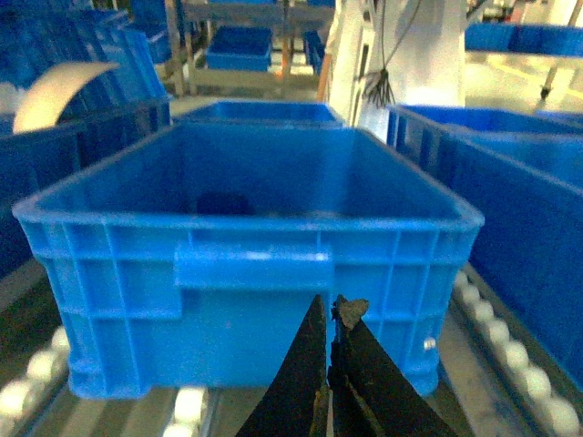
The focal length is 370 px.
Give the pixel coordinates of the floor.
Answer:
(239,401)

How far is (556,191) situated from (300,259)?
0.290 m

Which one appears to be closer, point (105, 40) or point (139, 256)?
point (139, 256)

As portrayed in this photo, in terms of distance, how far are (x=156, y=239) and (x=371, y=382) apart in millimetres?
201

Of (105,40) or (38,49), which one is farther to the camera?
(105,40)

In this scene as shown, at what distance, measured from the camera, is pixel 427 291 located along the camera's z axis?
272 mm

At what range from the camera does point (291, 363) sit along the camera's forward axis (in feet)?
0.240

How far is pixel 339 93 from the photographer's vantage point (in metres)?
1.367

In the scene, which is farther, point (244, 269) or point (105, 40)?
point (105, 40)

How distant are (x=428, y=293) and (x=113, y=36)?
2.765 ft

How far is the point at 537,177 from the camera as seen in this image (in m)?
0.394

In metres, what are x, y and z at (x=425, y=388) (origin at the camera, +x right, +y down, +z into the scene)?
(0.106, 0.136, 0.312)

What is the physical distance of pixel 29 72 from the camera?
631 millimetres

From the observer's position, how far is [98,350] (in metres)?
0.272

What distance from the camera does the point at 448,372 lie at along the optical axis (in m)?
0.372

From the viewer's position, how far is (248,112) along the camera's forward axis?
103.6cm

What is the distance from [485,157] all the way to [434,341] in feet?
1.019

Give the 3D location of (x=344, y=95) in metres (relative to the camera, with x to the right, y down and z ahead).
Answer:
(0.165, -0.485, 1.357)
